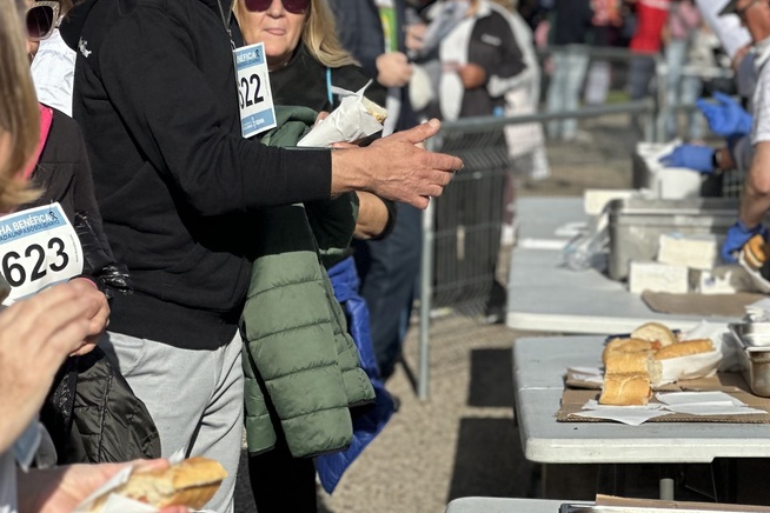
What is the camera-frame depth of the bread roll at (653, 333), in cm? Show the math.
Edge pixels: (635, 328), (675, 341)
Real size across the view ~ 10.6 cm
Apparent size = sqrt((675 - 635)**2 + (341 - 328)**2) = 42 px
Focal length ~ 1590 px
Distance = focal length * real size / apparent size = 1590 * 10.6 / 42 = 401.3 cm
